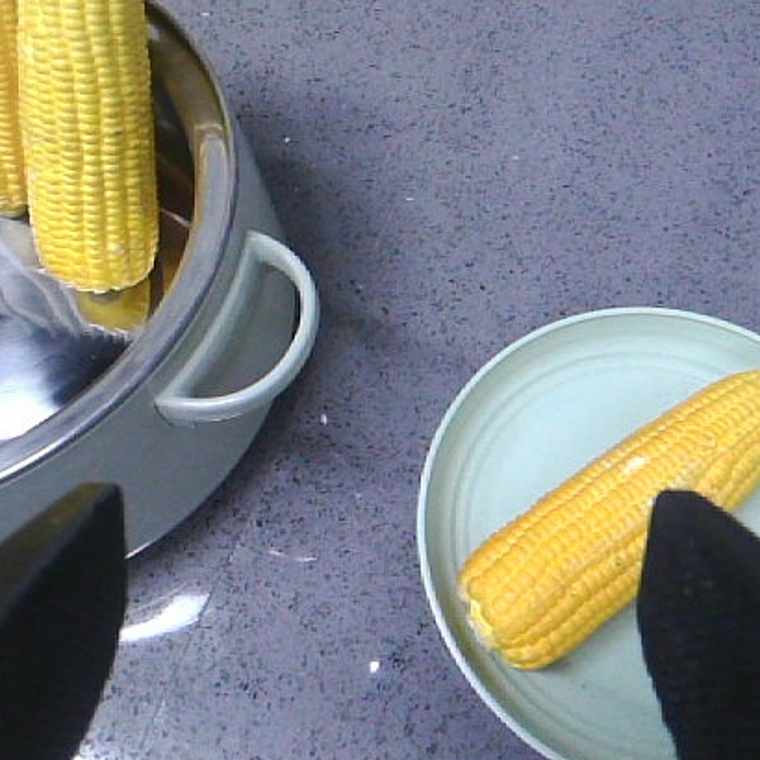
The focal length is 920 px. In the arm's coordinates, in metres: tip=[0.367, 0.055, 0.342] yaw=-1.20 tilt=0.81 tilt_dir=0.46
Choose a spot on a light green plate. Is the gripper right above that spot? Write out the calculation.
Light green plate: pixel (573, 386)
Where the gripper would land: (437, 692)
Gap right in the picture ≈ 0.064 m
Gap up in the picture ≈ 0.128 m
Picture right, in the arm's axes = (cos(yaw), sin(yaw)) = (cos(-1.20), sin(-1.20)) = (0.362, -0.932)
Picture up, in the arm's axes = (-sin(yaw), cos(yaw)) = (0.932, 0.362)
Move = gap right · picture right + gap up · picture up = 0.064 · (0.362, -0.932) + 0.128 · (0.932, 0.362) = (0.142, -0.013) m
Target = tip + move = (0.367, 0.055) + (0.142, -0.013) = (0.509, 0.042) m
Distance to move = √(0.142² + (-0.013)²) = 0.143 m
Lined up (within 0.02 m)? 0.143 ≥ 0.02, so no
